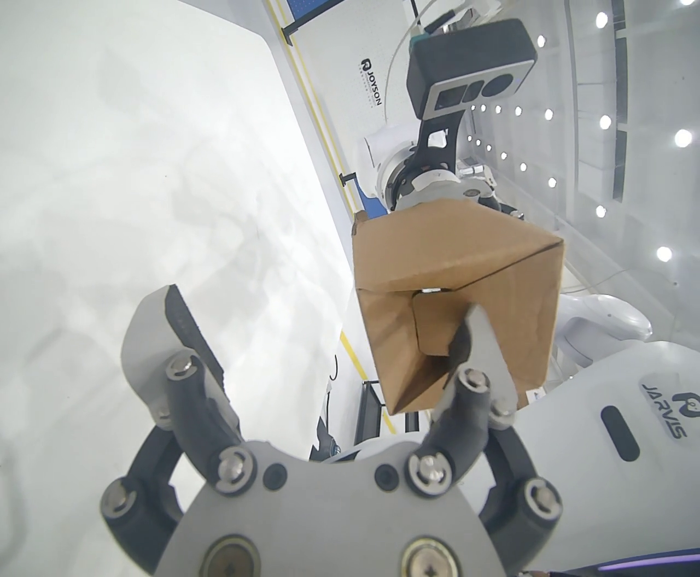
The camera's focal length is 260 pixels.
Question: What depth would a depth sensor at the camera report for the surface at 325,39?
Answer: 225.2 centimeters

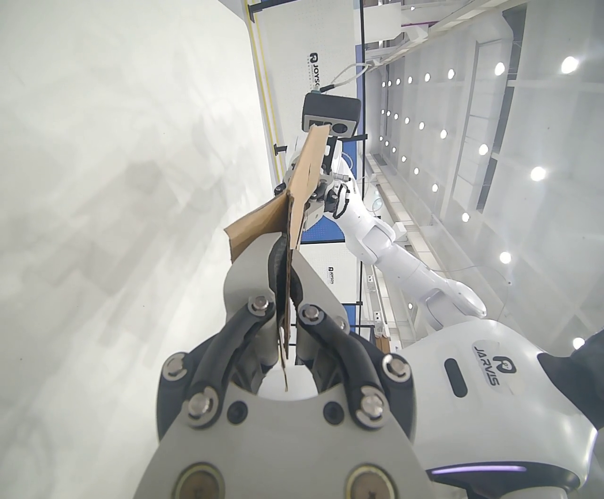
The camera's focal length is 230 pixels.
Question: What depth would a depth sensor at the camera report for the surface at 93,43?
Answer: 16.5 centimeters

